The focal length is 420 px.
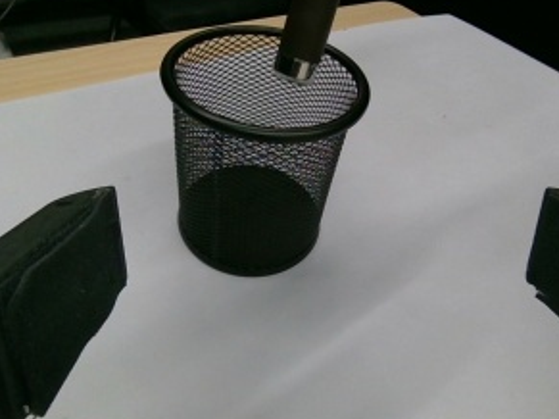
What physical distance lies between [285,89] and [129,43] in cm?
26.0

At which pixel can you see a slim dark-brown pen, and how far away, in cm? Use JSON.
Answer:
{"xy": [310, 22], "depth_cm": 15.4}

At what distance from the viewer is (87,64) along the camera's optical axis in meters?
0.380

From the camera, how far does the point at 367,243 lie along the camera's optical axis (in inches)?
9.92

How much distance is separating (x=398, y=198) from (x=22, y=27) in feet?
5.856

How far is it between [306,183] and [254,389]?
0.308 ft

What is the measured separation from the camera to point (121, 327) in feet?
0.652

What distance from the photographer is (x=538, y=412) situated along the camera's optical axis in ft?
0.634

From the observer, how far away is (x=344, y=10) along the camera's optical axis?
0.535m

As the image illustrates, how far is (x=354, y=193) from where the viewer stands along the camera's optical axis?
0.280m

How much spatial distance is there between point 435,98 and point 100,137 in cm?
28.5

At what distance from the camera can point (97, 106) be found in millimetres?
308

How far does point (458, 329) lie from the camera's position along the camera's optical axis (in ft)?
0.718

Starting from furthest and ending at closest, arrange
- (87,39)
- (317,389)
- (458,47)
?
(87,39)
(458,47)
(317,389)

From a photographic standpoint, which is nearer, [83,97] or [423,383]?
[423,383]

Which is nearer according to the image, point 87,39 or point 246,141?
point 246,141

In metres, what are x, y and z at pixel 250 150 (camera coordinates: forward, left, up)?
(0.162, 0.011, 0.023)

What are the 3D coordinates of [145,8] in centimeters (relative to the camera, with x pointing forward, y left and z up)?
(88.8, 28.4, 42.6)

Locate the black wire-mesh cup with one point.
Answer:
(264,154)
